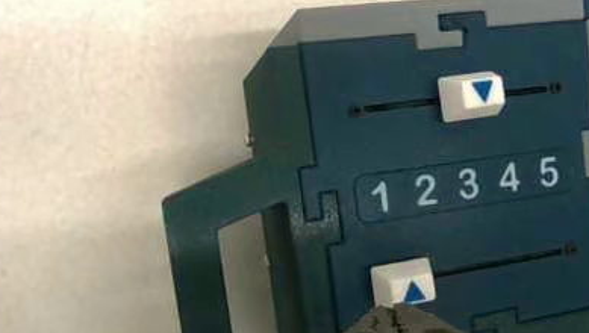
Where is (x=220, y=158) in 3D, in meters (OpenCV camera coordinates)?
(-0.031, -0.003, 0.292)

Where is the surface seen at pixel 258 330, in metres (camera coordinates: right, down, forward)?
(-0.016, 0.075, 0.294)

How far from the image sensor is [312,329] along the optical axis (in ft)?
0.663

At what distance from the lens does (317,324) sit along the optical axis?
20.2cm

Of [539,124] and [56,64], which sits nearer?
[539,124]

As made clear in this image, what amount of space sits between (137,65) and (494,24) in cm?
15.0

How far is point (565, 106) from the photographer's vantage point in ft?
0.712

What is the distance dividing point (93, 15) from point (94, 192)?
73 millimetres

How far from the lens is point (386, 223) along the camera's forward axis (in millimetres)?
205

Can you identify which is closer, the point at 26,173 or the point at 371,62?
the point at 371,62

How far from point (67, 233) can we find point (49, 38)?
0.080 meters

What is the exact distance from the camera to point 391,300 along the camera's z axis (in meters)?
0.195

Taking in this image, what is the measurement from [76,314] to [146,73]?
0.106m

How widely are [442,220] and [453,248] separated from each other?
0.034 feet

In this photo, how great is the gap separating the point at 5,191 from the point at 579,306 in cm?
22.8

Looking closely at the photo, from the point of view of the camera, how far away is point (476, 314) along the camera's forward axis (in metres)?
0.210

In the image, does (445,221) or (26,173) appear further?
(26,173)

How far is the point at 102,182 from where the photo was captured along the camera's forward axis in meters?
0.284

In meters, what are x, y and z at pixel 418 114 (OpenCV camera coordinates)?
(0.040, -0.016, 0.208)

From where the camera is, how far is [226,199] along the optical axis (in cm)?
21.2

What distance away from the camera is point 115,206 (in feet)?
0.935
